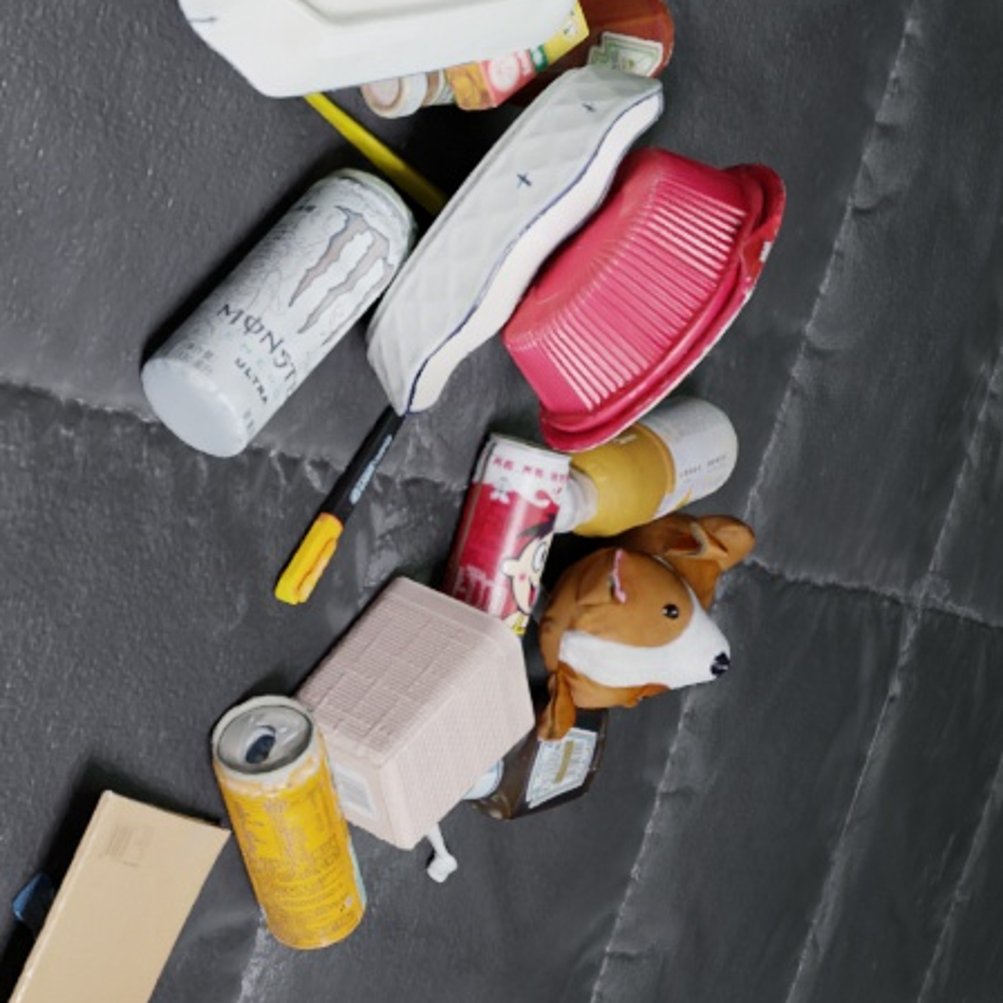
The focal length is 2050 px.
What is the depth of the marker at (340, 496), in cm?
107.7
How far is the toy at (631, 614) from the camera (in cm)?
127.8
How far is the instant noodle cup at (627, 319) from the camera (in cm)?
111.6
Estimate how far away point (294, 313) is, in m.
0.916
